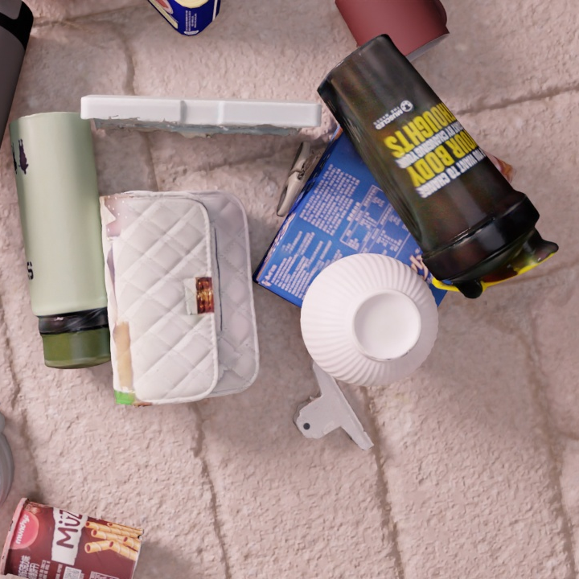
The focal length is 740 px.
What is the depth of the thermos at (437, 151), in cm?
60.9
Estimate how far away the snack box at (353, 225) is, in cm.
68.8
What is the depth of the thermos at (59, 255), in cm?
68.8
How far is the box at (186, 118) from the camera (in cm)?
65.3
